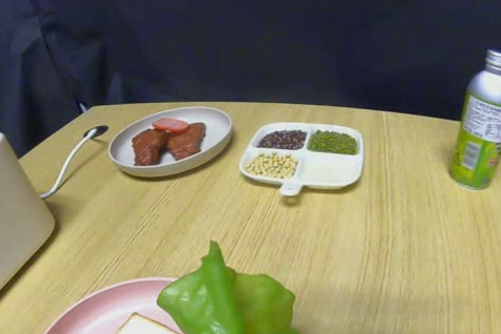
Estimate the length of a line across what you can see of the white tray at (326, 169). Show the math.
Physical size: about 16.7 cm
Opposite edges: (239, 159), (363, 159)
Apparent size = 363 - 239 = 124 px
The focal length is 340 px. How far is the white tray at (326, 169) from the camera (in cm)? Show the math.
Depth = focal length * physical size / apparent size = 340 * 16.7 / 124 = 45.8 cm
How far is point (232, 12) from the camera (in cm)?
60.7
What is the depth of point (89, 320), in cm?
28.9
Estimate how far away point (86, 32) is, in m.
0.84
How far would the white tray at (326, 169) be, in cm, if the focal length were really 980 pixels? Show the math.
Depth = focal length * physical size / apparent size = 980 * 16.7 / 124 = 132.0 cm
